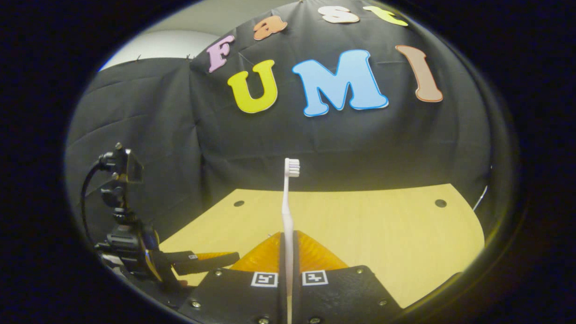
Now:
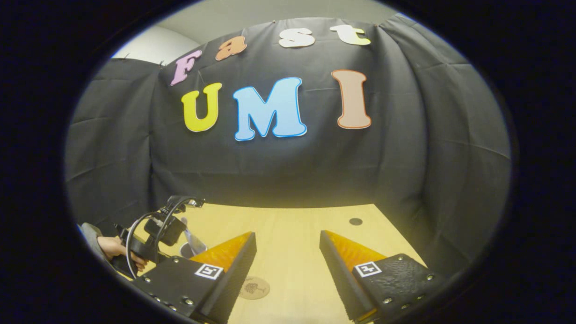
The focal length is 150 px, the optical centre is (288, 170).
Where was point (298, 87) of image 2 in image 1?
[368, 58]
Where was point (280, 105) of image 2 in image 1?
[353, 76]
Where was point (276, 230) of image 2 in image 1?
[368, 215]
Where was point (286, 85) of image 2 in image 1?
[354, 57]
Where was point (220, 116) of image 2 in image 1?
[280, 93]
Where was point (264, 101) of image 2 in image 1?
[333, 73]
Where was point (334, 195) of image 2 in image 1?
[416, 174]
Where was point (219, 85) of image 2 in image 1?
[271, 62]
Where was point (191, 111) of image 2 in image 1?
[242, 92]
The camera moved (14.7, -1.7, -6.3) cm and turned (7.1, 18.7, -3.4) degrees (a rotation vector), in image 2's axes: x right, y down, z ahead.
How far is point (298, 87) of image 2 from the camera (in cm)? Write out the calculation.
Same point in image 1: (368, 58)
Lens distortion: too large to triangulate
Depth ≈ 55.6 cm
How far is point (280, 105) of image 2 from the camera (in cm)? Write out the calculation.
Same point in image 1: (353, 76)
Lens distortion: too large to triangulate
Depth ≈ 59.5 cm
